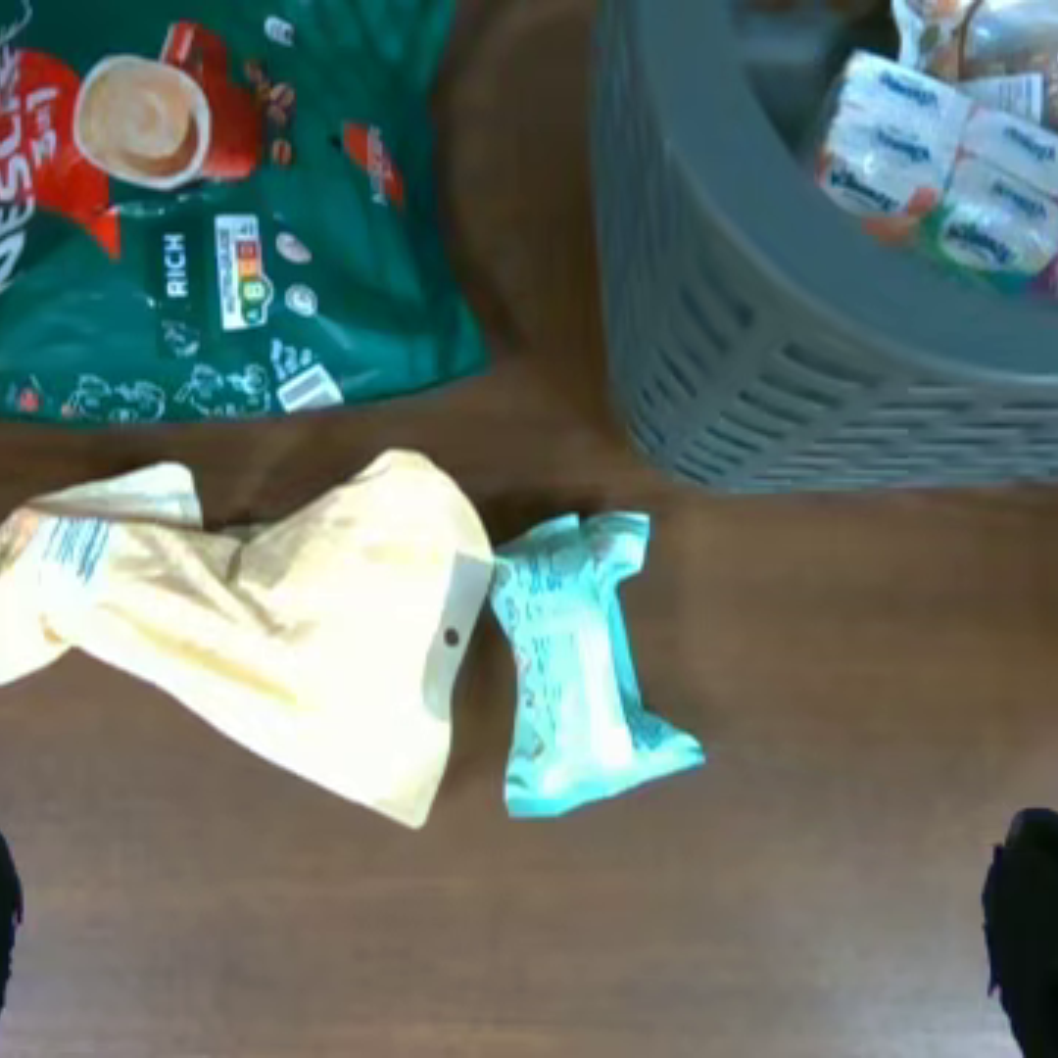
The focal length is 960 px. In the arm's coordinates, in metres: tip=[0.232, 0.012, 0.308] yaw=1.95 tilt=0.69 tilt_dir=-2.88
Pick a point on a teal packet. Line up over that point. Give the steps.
Teal packet: pixel (595, 745)
Going straight down, the gripper lands at: (459, 779)
Gap right in the image: about 0.052 m
Gap up in the image: about 0.015 m
Image right, in the arm's axes = (cos(yaw), sin(yaw)) = (cos(1.95), sin(1.95)) = (-0.370, 0.929)
Image up, in the arm's axes = (-sin(yaw), cos(yaw)) = (-0.929, -0.370)
Move = gap right * image right + gap up * image up = 0.052 * (-0.370, 0.929) + 0.015 * (-0.929, -0.370) = (-0.033, 0.043) m
Goal = tip + move = (0.232, 0.012) + (-0.033, 0.043) = (0.199, 0.055) m
Distance to move = sqrt((-0.033)^2 + 0.043^2) = 0.054 m
Lined up before the move (within 0.02 m)? 0.054 >= 0.02, so no
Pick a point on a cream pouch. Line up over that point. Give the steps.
Cream pouch: pixel (292, 621)
Going straight down, the gripper lands at: (459, 779)
Gap right in the image: about -0.069 m
Gap up in the image: about 0.061 m
Image right, in the arm's axes = (cos(yaw), sin(yaw)) = (cos(1.95), sin(1.95)) = (-0.370, 0.929)
Image up, in the arm's axes = (-sin(yaw), cos(yaw)) = (-0.929, -0.370)
Move = gap right * image right + gap up * image up = -0.069 * (-0.370, 0.929) + 0.061 * (-0.929, -0.370) = (-0.031, -0.087) m
Goal = tip + move = (0.232, 0.012) + (-0.031, -0.087) = (0.201, -0.075) m
Distance to move = sqrt((-0.031)^2 + (-0.087)^2) = 0.092 m
Lined up before the move (within 0.02 m)? 0.092 >= 0.02, so no
